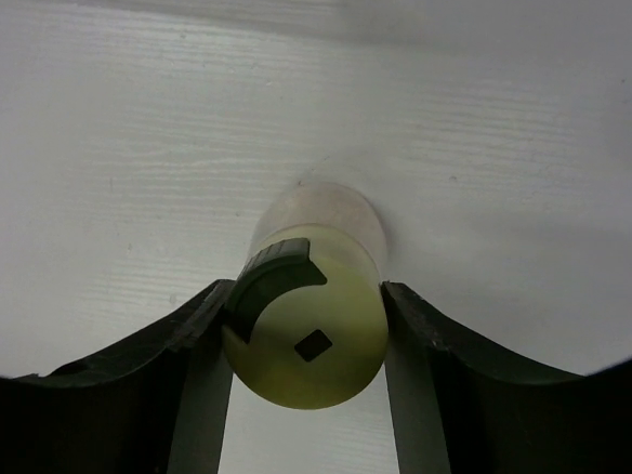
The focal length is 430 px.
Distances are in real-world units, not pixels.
The direct distance between point x=619, y=334 and point x=614, y=331 works out to 3 millimetres.
The direct distance between point x=377, y=417 and point x=47, y=12 works out to 274 millimetres.
The direct distance between point x=39, y=0 and point x=255, y=403 works out to 241 millimetres.
The distance between the camera and point x=614, y=331 comes out to 214 millimetres.
Seen from the camera, point x=548, y=320 lies at a depth of 216 millimetres.
The range from the camera to point x=377, y=417 is 241 millimetres.
From the viewpoint of this photo, point x=47, y=12 is 207 millimetres away.
The distance between the camera and point x=619, y=334 comes out to 214 millimetres.
